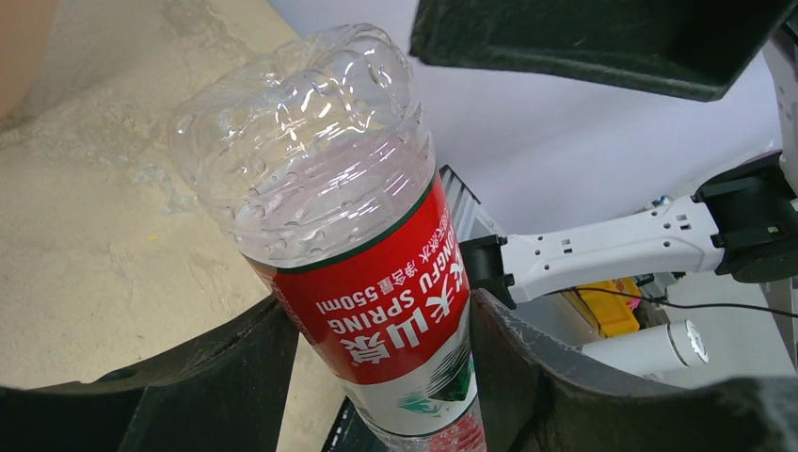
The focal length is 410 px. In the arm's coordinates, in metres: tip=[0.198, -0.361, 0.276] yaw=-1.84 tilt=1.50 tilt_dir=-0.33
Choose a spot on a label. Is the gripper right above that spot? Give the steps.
Label: at (375, 301)
Spot straight below the gripper: (384, 295)
Offset right in the picture ≈ -0.026 m
Offset up in the picture ≈ -0.022 m
Picture right, in the arm's axes = (cos(yaw), sin(yaw)) = (cos(-1.84), sin(-1.84)) = (-0.266, -0.964)
Picture up, in the arm's axes = (-sin(yaw), cos(yaw)) = (0.964, -0.266)
Move = offset right × picture right + offset up × picture up = -0.026 × (-0.266, -0.964) + (-0.022) × (0.964, -0.266) = (-0.014, 0.031) m
Goal = tip + move = (0.198, -0.361) + (-0.014, 0.031) = (0.184, -0.330) m
Distance to move = √((-0.014)² + 0.031²) = 0.034 m
Lined up (within 0.02 m)? 0.034 ≥ 0.02, so no
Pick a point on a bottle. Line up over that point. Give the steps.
Bottle: at (300, 137)
Spot straight below the gripper: (384, 295)
Offset right in the picture ≈ -0.062 m
Offset up in the picture ≈ -0.005 m (measured in the arm's xy plane; from this camera angle, the point appears above the landing spot)
Picture right, in the arm's axes = (cos(yaw), sin(yaw)) = (cos(-1.84), sin(-1.84)) = (-0.266, -0.964)
Picture up, in the arm's axes = (-sin(yaw), cos(yaw)) = (0.964, -0.266)
Move = offset right × picture right + offset up × picture up = -0.062 × (-0.266, -0.964) + (-0.005) × (0.964, -0.266) = (0.012, 0.061) m
Goal = tip + move = (0.198, -0.361) + (0.012, 0.061) = (0.210, -0.300) m
Distance to move = √(0.012² + 0.061²) = 0.062 m
Lined up before the move (within 0.02 m)? 0.062 ≥ 0.02, so no
